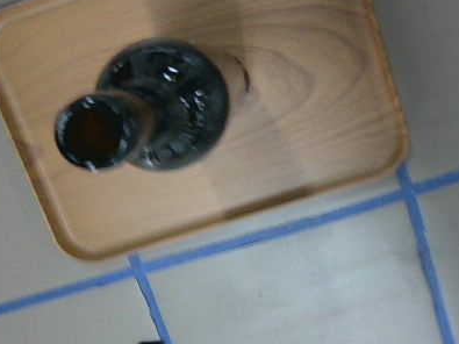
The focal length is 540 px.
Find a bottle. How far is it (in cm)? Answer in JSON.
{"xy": [158, 108], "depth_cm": 23.7}
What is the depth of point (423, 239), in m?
0.462
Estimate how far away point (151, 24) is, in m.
0.428
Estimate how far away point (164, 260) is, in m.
0.471
